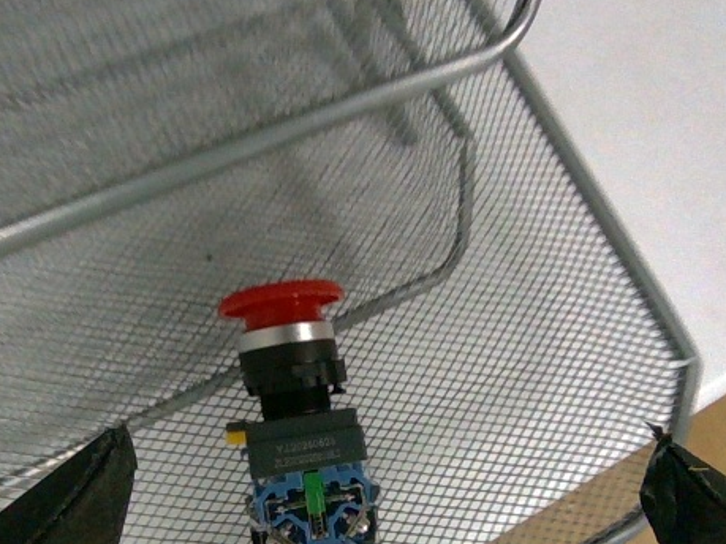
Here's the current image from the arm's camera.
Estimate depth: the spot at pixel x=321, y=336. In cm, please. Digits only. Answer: 19
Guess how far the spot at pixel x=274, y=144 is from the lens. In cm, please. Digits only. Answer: 17
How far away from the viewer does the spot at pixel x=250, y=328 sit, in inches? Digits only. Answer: 7
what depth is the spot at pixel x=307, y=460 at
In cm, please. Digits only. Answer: 17
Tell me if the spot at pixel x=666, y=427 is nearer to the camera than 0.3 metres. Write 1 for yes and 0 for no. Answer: 1
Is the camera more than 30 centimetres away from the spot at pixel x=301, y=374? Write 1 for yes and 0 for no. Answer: 0
